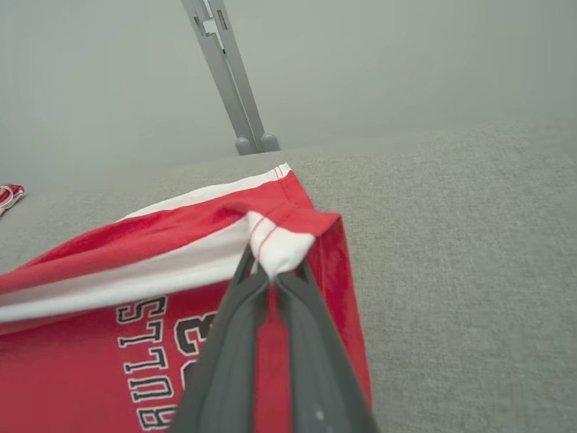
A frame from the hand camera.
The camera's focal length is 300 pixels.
Using depth, how far is pixel column 432, row 405 from pixel column 360, row 95? I need it in inches. Return JSON.
=> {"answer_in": 23}
Using depth, how far is pixel column 259, row 157 from pixel column 538, row 343? I need it in inches. Return JSON.
=> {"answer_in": 12}
Using depth, how far is pixel column 215, row 126 from pixel column 36, row 50? I need it in inches. Return JSON.
=> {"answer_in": 18}
Report the depth value at pixel column 538, row 343. I need it in inches. Return JSON.
=> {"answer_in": 6}
Compared with pixel column 360, row 95, is pixel column 215, row 126 closer to the camera? Return JSON.
=> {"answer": false}
